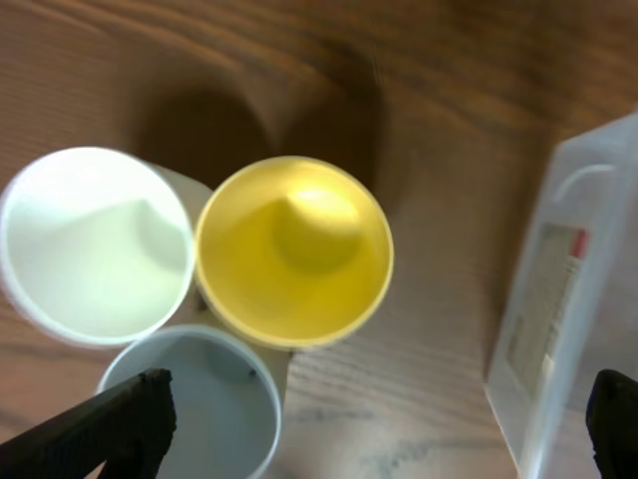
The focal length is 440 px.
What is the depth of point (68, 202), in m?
0.180
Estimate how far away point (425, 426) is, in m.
0.266
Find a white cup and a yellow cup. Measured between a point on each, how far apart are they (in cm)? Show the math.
White cup: pixel (96, 213), depth ≈ 19.6 cm
Yellow cup: pixel (294, 240), depth ≈ 24.5 cm
Difference across the image ≈ 8.3 cm
Depth difference = 24.5 − 19.6 = 4.9 cm
Total distance = √(difference across the image² + depth difference²) = √(8.3² + 4.9²) = 9.6 cm
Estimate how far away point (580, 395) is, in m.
0.267
